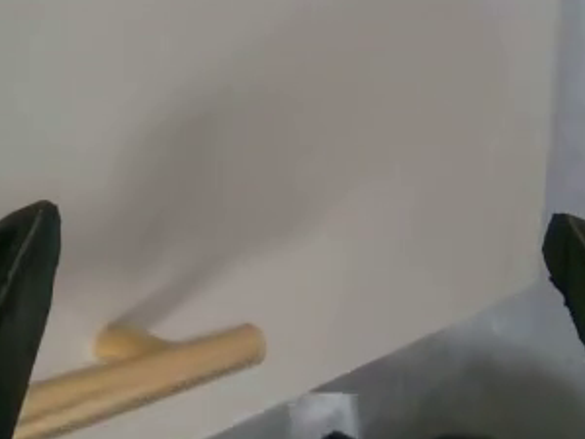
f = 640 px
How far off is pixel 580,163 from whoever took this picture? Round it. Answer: 0.66 m
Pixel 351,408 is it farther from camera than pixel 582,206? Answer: yes
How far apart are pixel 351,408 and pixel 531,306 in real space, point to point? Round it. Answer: 0.26 m
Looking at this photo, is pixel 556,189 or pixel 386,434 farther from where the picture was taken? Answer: pixel 386,434
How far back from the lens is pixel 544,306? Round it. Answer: 0.67 m
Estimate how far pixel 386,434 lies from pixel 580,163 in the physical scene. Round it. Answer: 0.38 m
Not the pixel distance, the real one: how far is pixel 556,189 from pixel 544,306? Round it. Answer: 0.12 m
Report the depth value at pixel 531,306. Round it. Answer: 0.68 m
